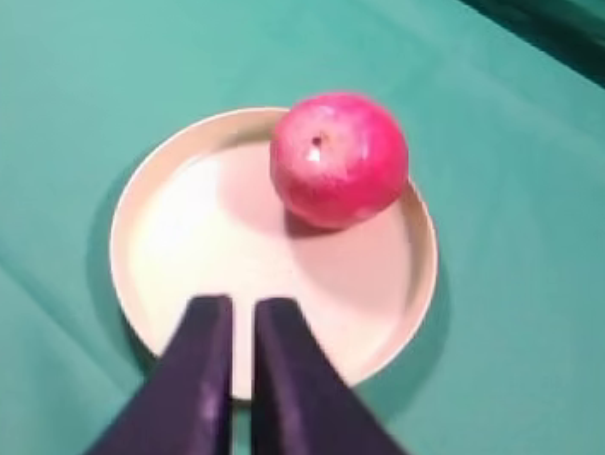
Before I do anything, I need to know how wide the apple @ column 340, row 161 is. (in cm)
7.2 centimeters
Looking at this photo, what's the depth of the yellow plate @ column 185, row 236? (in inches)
18.6 inches
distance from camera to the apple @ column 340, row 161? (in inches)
16.6 inches
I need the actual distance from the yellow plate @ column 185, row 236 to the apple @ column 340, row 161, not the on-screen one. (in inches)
4.1 inches
